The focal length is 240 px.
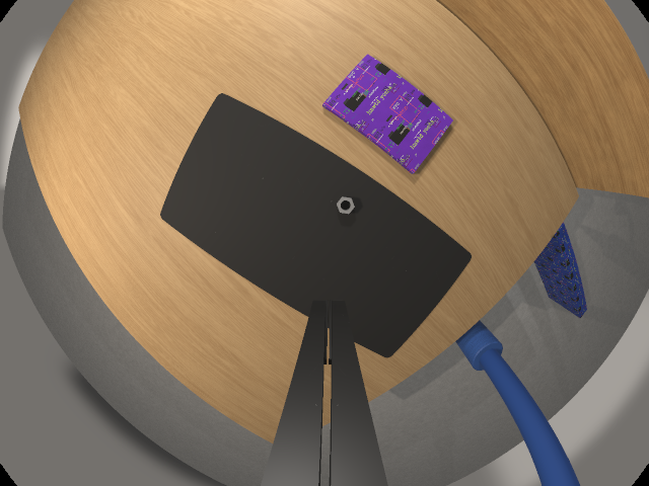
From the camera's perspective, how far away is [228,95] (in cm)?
36.4

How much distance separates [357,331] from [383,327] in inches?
2.08

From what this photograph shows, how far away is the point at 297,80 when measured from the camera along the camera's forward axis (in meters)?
0.355

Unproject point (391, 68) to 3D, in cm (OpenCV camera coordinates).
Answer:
(11.8, -30.7, 34.0)

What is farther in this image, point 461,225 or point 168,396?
point 168,396

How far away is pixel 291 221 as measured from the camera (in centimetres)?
41.2

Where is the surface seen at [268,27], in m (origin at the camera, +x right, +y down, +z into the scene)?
(-0.107, -0.409, 0.327)

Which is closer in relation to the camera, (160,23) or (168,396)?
(160,23)

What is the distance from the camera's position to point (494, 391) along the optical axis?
1615mm

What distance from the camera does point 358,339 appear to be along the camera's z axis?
1.513 feet

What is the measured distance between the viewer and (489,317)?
1.428 metres

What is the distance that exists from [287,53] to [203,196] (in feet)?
1.009

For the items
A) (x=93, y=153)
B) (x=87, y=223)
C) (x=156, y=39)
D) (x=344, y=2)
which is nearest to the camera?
(x=344, y=2)

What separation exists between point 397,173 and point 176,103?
17.53 inches

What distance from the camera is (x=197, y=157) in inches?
15.42

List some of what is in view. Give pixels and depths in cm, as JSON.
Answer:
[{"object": "book", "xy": [388, 112], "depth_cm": 35.1}, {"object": "nut", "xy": [351, 205], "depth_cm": 38.7}]

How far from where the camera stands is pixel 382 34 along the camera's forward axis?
1.059 feet

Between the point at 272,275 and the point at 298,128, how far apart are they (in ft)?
0.870
